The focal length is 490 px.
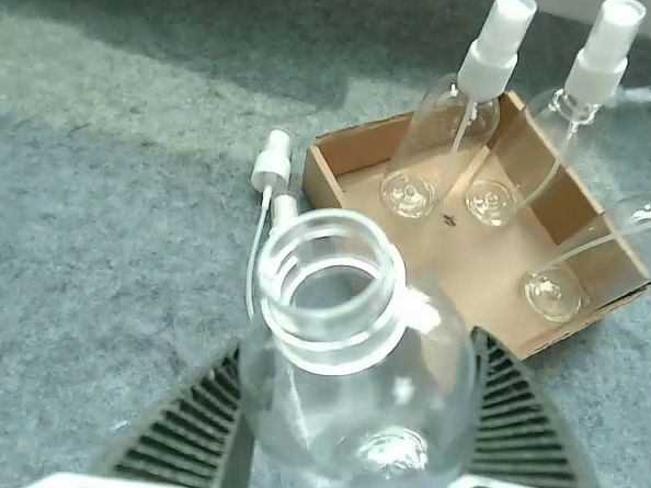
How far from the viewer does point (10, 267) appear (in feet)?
0.866

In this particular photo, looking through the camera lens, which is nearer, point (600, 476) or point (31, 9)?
point (600, 476)

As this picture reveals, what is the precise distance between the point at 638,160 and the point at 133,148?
0.379 metres

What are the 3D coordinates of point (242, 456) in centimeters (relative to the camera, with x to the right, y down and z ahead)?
(-1.6, 4.1, 9.6)

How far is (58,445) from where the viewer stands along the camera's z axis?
0.230 meters

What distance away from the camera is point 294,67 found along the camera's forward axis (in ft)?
1.211

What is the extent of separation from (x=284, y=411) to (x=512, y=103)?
0.999 ft

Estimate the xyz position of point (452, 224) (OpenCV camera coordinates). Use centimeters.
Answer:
(8.5, -1.3, 33.0)

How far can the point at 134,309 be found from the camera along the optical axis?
26.6cm

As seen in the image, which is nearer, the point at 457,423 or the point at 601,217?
the point at 457,423

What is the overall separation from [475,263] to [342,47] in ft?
0.652

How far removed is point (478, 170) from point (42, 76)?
0.950ft

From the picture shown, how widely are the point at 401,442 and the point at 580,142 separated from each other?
0.737 ft

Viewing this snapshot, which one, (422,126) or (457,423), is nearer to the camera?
(457,423)

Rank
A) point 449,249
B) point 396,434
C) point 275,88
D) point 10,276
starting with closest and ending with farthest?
point 396,434
point 10,276
point 449,249
point 275,88

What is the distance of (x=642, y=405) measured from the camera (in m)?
0.295

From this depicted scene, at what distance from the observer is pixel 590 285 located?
0.279 metres

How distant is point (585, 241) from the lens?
26.2 cm

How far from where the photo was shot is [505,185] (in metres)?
0.302

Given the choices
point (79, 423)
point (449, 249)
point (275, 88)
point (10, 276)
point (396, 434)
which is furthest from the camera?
point (275, 88)

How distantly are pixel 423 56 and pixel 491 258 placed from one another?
0.596 ft

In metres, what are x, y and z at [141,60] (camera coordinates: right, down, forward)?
(-0.127, -0.127, 0.344)

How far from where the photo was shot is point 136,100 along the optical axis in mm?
328
